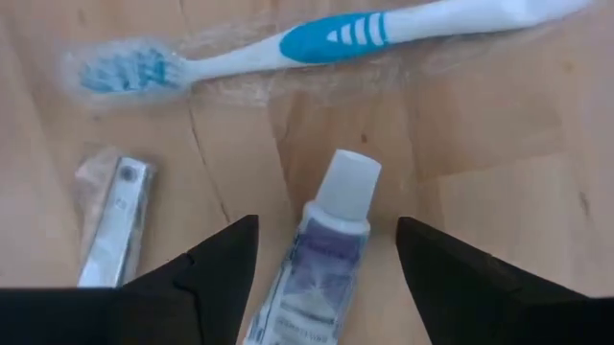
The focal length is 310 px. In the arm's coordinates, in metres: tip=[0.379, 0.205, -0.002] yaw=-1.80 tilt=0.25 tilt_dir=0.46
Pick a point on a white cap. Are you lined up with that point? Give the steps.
White cap: at (338, 200)
Spot straight below the gripper: (334, 226)
Gap right in the picture ≈ 0.001 m
Gap up in the picture ≈ 0.010 m
Picture right, in the arm's axes = (cos(yaw), sin(yaw)) = (cos(-1.80), sin(-1.80)) = (-0.227, -0.974)
Picture up, in the arm's axes = (-sin(yaw), cos(yaw)) = (0.974, -0.227)
Move = gap right · picture right + gap up · picture up = 0.001 · (-0.227, -0.974) + 0.010 · (0.974, -0.227) = (0.010, -0.003) m
Target = tip + move = (0.379, 0.205) + (0.010, -0.003) = (0.389, 0.202) m
Length of the move = √(0.010² + (-0.003)²) = 0.010 m
Lined up (within 0.02 m)? 0.010 < 0.02, so yes
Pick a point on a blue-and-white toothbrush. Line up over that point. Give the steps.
Blue-and-white toothbrush: at (317, 38)
Spot straight below the gripper: (334, 226)
Gap right in the picture ≈ -0.006 m
Gap up in the picture ≈ 0.061 m
Picture right, in the arm's axes = (cos(yaw), sin(yaw)) = (cos(-1.80), sin(-1.80)) = (-0.227, -0.974)
Picture up, in the arm's axes = (-sin(yaw), cos(yaw)) = (0.974, -0.227)
Move = gap right · picture right + gap up · picture up = -0.006 · (-0.227, -0.974) + 0.061 · (0.974, -0.227) = (0.061, -0.008) m
Target = tip + move = (0.379, 0.205) + (0.061, -0.008) = (0.440, 0.197) m
Length of the move = √(0.061² + (-0.008)²) = 0.062 m
Lined up already (within 0.02 m)? 0.062 ≥ 0.02, so no
